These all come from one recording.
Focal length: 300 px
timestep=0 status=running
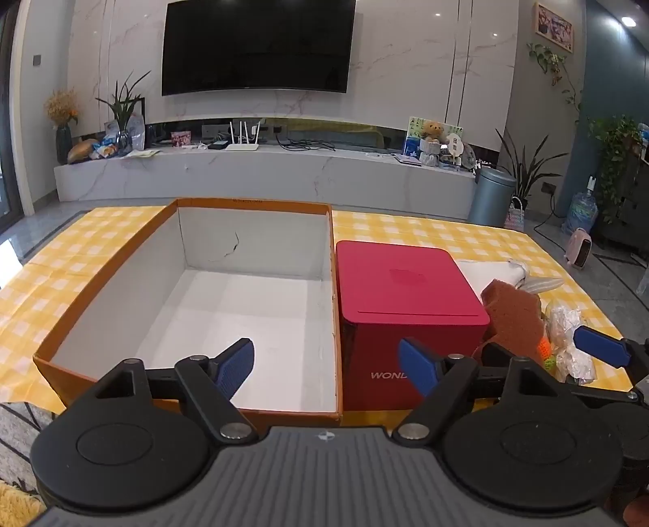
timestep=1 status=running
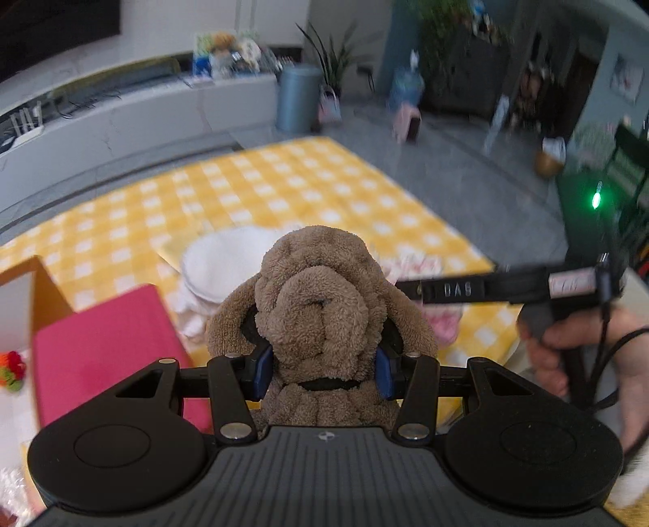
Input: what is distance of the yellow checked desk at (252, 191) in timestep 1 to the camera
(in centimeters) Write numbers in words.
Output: forty-eight centimetres
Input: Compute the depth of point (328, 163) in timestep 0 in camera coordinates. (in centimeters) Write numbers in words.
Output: one hundred sixty-nine centimetres
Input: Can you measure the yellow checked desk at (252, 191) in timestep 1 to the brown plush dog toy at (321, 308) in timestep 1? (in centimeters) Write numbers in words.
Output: forty-one centimetres
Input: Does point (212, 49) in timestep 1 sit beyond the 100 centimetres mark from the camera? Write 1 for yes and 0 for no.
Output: 1
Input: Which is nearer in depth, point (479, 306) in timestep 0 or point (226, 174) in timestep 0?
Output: point (479, 306) in timestep 0
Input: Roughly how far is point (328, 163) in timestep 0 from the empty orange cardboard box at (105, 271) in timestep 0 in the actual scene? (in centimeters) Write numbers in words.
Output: one hundred sixty-one centimetres
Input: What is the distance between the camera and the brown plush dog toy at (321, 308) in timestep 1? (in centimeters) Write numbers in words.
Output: twelve centimetres
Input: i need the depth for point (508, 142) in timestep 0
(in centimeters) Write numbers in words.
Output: one hundred seventy-eight centimetres
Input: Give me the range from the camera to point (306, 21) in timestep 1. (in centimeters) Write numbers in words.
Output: one hundred forty-nine centimetres
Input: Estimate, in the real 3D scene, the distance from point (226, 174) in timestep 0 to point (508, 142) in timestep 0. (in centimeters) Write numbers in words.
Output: one hundred ninety-eight centimetres
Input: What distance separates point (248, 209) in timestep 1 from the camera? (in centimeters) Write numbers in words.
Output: forty-five centimetres
